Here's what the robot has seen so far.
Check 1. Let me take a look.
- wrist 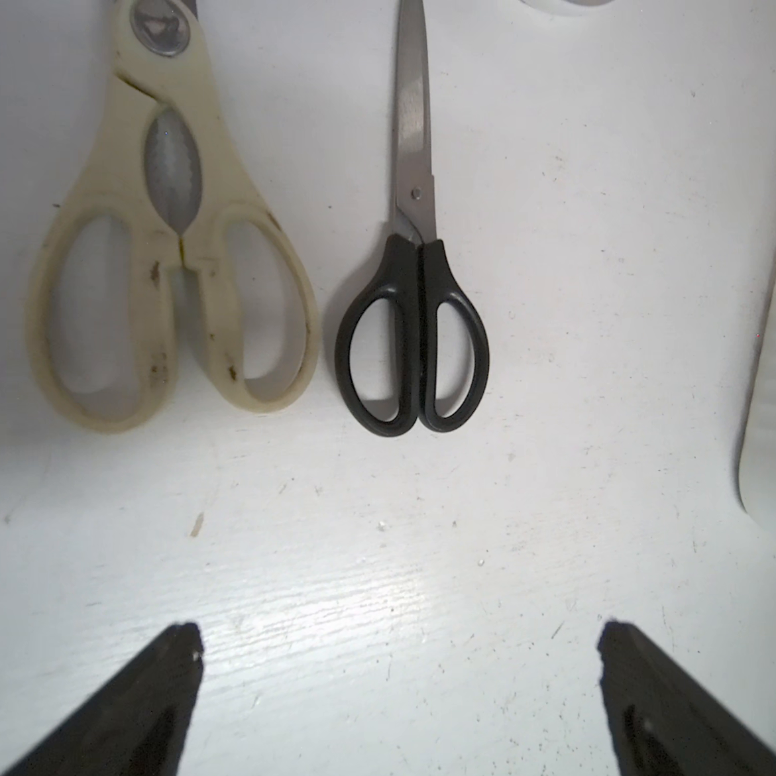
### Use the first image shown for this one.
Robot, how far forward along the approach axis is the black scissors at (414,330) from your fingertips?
4.0 in.

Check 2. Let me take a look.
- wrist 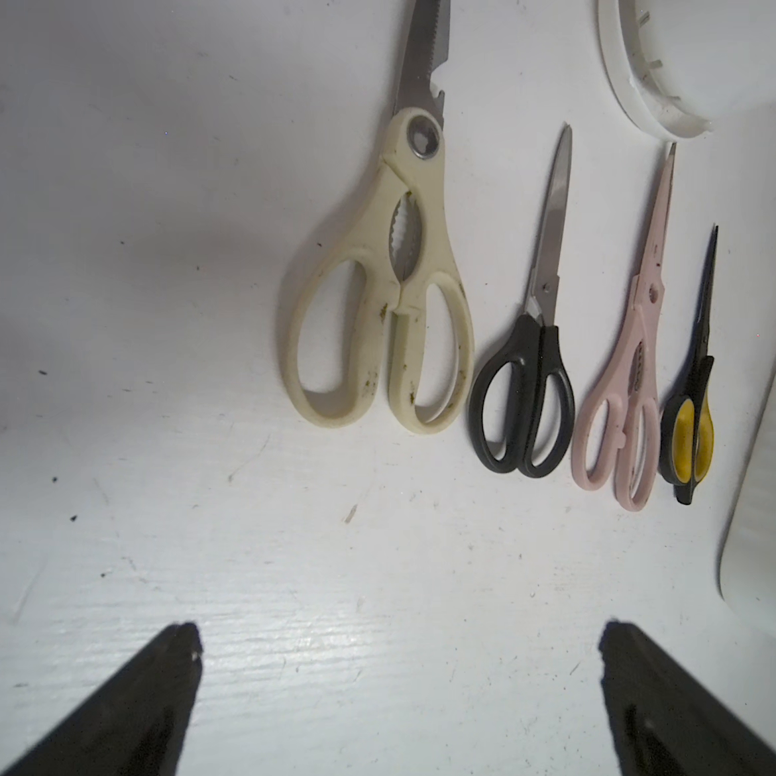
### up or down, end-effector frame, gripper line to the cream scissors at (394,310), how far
1.3 in up.

